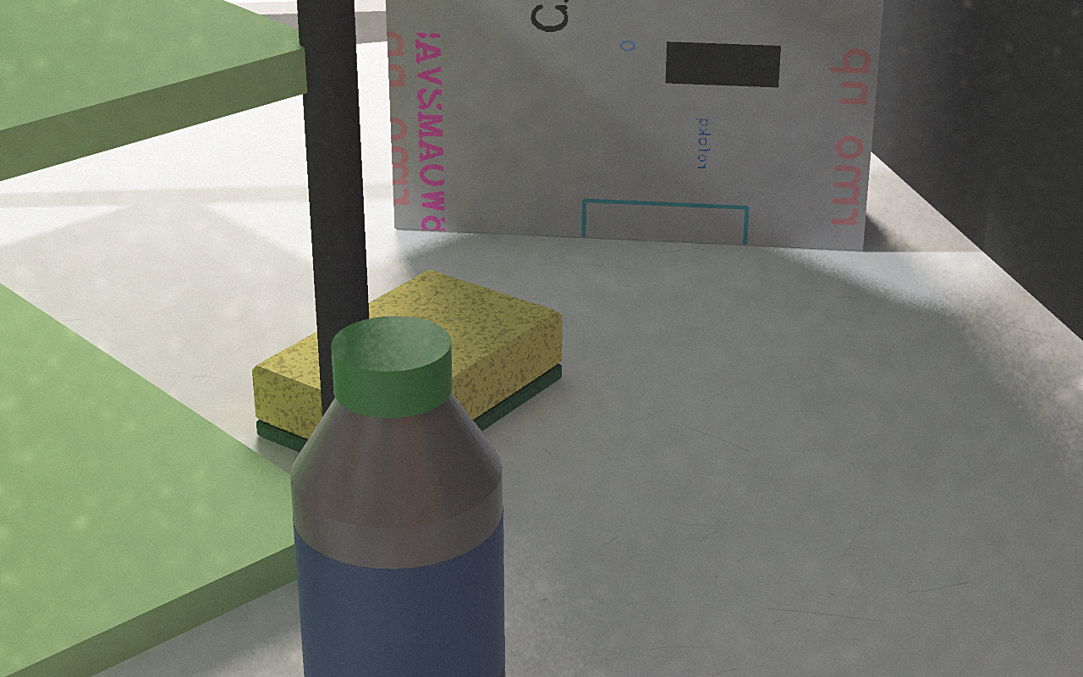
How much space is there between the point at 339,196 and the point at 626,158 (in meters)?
0.28

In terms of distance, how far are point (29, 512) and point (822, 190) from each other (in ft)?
1.19

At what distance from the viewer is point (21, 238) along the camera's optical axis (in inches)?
32.61

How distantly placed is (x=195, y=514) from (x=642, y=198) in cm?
28.2

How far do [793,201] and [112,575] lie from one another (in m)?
0.35

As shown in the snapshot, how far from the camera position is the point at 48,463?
63.7cm

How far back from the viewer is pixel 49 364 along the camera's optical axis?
2.291 ft

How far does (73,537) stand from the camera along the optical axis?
0.60 m

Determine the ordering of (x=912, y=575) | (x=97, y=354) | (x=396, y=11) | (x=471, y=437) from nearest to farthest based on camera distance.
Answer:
(x=471, y=437) → (x=912, y=575) → (x=97, y=354) → (x=396, y=11)

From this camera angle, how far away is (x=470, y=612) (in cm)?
49.3

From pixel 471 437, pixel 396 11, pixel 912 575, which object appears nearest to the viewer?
pixel 471 437

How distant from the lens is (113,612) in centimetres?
56.2

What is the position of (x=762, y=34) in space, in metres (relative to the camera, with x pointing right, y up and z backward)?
(0.090, 0.123, -0.776)

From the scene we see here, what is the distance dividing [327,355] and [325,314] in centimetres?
1.4

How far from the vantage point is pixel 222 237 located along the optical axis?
829 mm

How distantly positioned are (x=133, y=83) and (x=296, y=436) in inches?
7.56

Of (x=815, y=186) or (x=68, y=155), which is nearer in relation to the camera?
(x=68, y=155)

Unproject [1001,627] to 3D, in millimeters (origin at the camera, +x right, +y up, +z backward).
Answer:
(139, -87, -577)

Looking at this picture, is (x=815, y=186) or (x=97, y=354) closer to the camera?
(x=97, y=354)

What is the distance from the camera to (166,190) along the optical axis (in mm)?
875

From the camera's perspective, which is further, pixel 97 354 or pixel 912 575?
pixel 97 354

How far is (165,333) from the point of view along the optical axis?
748mm

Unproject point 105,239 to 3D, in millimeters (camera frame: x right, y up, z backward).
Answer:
(-188, 43, -828)
